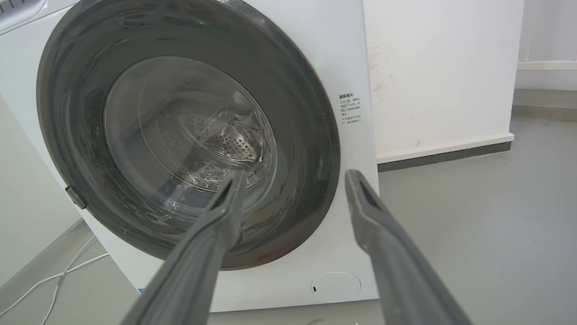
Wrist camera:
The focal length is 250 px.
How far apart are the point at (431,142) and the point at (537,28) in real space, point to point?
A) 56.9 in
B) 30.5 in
B

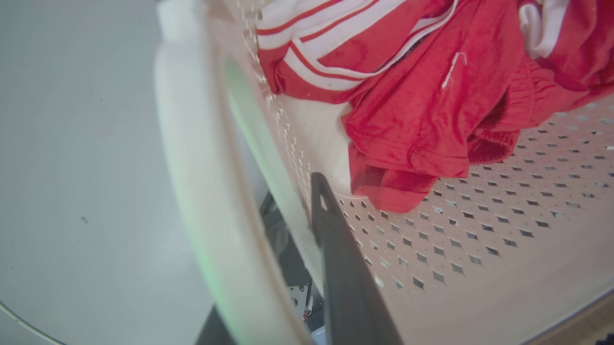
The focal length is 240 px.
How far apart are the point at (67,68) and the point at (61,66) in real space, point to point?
0.4 in.

